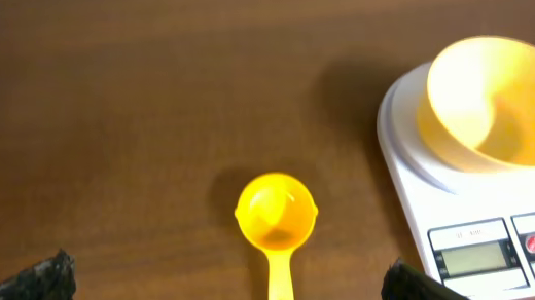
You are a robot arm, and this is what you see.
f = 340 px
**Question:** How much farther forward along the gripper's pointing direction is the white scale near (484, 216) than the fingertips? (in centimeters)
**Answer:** 16.2 cm

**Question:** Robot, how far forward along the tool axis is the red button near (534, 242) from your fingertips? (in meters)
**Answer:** 0.147 m

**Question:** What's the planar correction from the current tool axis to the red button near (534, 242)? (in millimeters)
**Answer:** 250 mm right / 110 mm down

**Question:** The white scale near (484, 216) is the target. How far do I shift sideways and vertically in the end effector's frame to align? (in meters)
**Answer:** 0.213 m right / 0.094 m down

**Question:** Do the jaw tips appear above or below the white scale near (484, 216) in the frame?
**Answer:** below

